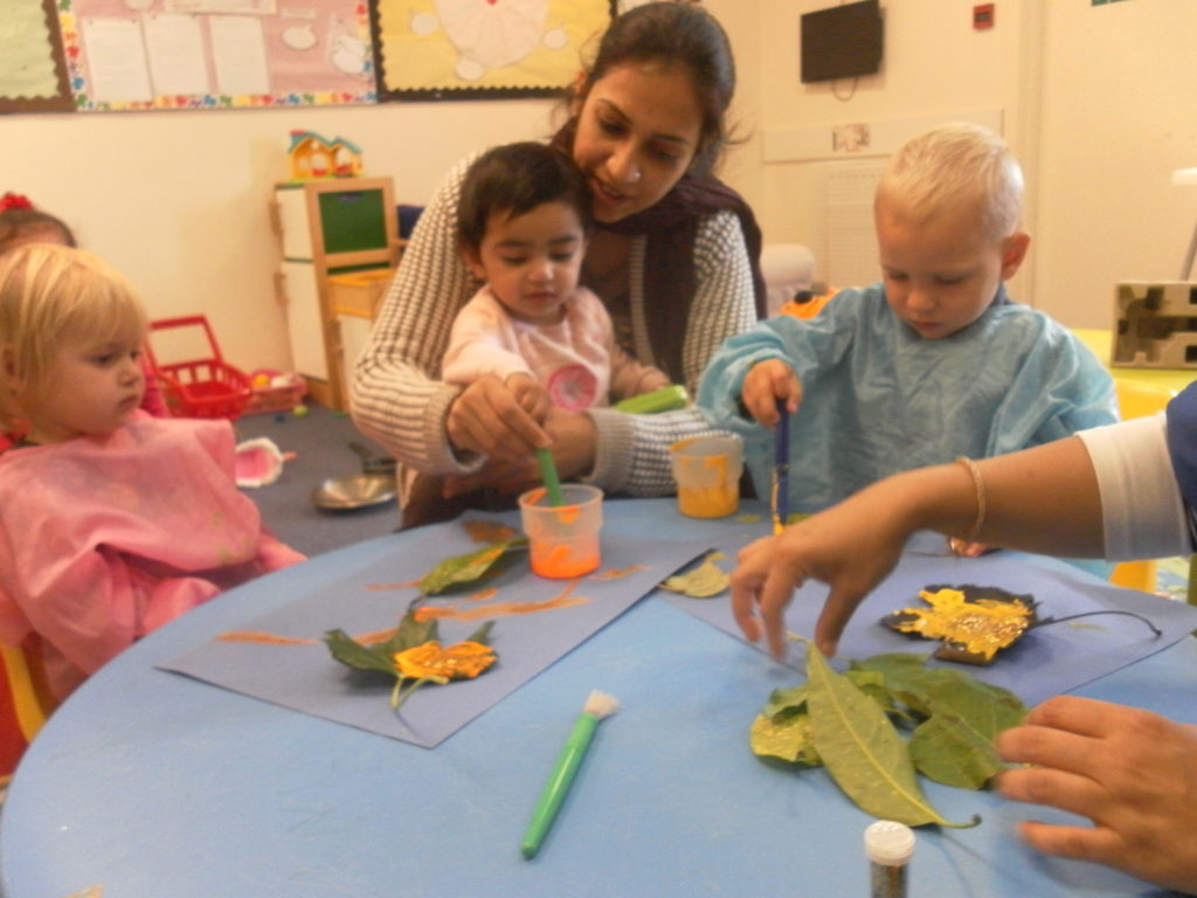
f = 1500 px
> For this image, determine the depth of the red plastic basket. Say it as you would aloud.
three hundred sixty-nine centimetres
> i need the depth for the orange plastic cup at (562, 531)
Say it as you would aloud.
one hundred thirty-six centimetres
> Estimate depth: the green paintbrush at (566, 768). Say it as you would aloud.
one hundred seven centimetres
> How far does the point at (1118, 104) lie from the point of view of this shot? Say it as you would aloud.
three hundred twenty-four centimetres
